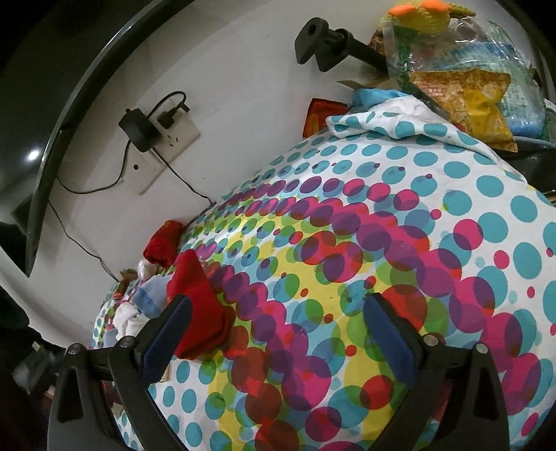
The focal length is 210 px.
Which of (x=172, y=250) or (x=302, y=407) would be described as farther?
(x=172, y=250)

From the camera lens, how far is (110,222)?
37.3 centimetres

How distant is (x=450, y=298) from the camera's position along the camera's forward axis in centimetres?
8.4

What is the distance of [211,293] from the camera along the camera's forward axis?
17.8 centimetres

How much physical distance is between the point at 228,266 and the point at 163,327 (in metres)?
0.152

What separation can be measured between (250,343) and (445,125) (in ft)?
0.853

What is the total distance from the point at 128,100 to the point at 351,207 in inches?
14.91

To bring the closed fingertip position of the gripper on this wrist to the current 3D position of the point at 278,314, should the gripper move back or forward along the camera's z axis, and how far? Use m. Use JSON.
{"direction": "forward", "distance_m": 0.023}

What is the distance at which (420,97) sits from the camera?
7.04 inches

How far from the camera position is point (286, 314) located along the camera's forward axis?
0.147 metres

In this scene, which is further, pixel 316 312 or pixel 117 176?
pixel 117 176

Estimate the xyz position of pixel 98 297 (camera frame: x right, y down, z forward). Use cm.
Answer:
(-60.6, 21.1, 51.6)

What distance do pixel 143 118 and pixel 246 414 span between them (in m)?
0.385

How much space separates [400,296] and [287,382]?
0.086 metres

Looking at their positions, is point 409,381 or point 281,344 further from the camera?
point 281,344

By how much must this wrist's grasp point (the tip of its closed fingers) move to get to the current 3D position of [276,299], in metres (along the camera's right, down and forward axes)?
(-0.001, 0.013, 0.033)

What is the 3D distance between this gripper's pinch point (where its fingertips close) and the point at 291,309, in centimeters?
2.7

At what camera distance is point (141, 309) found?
210 mm

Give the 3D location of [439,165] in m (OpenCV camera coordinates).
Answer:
(0.140, -0.061, 0.138)

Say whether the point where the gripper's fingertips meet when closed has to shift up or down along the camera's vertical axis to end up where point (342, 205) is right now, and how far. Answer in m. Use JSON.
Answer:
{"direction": "up", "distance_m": 0.064}

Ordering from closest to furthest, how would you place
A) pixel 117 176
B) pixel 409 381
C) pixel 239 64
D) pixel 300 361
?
1. pixel 409 381
2. pixel 300 361
3. pixel 239 64
4. pixel 117 176

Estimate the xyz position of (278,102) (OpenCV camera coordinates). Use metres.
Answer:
(0.002, -0.214, 0.297)

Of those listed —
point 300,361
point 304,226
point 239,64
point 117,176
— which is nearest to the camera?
point 300,361

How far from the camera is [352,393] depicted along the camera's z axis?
86 mm

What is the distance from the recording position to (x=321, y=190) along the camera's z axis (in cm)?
21.8

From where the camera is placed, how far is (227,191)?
1.253ft

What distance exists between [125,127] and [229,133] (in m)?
0.172
